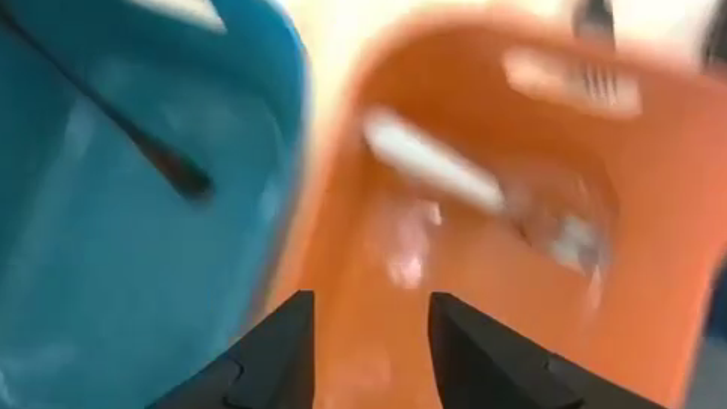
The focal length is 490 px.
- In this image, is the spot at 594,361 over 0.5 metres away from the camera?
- No.
